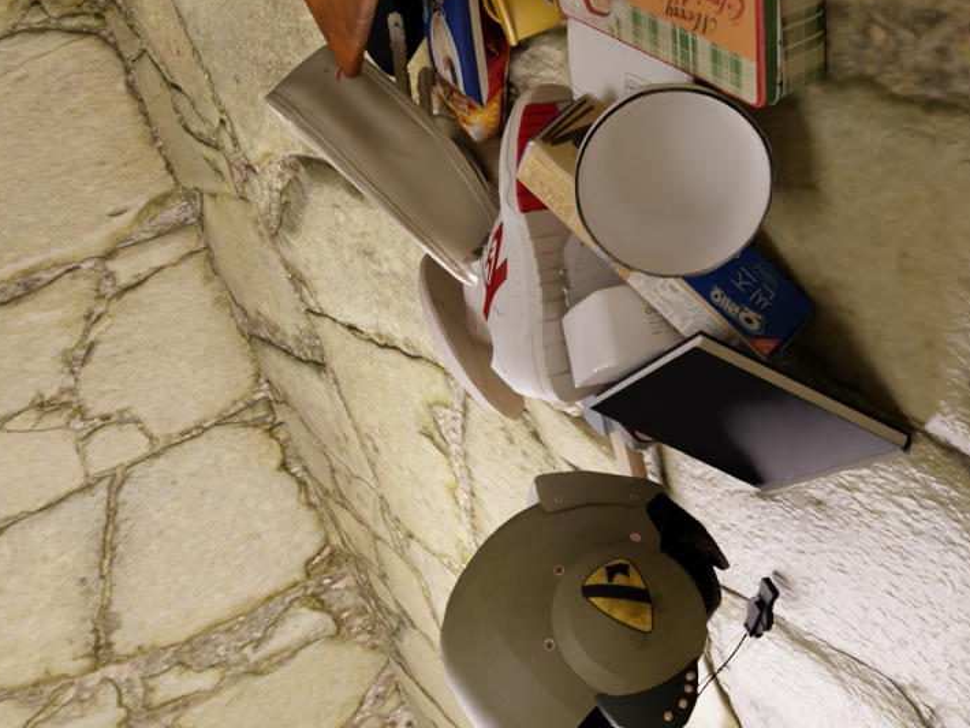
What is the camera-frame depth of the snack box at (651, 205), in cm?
81.6
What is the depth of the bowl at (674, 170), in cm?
74.4
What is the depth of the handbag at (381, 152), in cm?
106.0
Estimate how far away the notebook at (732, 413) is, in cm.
83.8
